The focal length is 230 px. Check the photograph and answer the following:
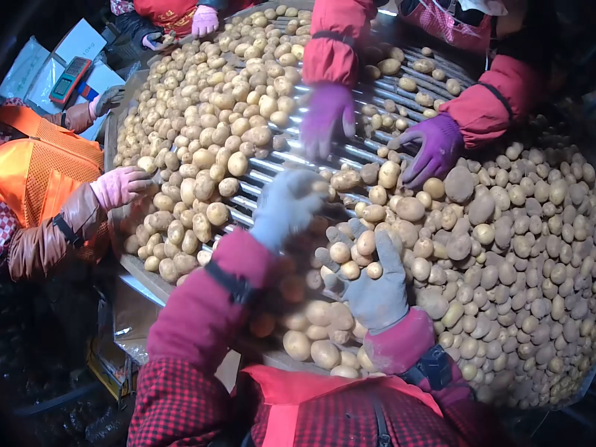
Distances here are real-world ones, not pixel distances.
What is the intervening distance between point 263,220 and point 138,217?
0.412 meters

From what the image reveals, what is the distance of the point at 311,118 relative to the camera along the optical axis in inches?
15.77

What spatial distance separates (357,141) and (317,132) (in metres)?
0.095

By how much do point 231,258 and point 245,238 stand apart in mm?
32

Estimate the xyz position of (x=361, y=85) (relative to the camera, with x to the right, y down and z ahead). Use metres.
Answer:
(0.142, -0.322, 0.450)

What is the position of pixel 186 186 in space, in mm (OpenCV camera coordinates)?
(-238, -79, 443)

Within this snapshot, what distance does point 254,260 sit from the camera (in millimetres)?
279

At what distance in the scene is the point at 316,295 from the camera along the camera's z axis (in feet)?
1.312

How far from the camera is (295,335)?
372 millimetres

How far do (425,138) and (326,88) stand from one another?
202 millimetres

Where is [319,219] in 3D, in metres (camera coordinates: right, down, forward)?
(0.038, -0.007, 0.400)

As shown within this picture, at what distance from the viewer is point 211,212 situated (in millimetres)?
424

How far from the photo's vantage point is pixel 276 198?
12.36 inches

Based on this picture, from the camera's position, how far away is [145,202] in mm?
457

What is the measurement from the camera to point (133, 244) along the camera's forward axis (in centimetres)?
44.8

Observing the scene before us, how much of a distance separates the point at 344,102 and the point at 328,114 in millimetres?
40

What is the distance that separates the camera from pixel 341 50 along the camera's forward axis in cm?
33.1

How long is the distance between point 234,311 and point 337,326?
177 mm
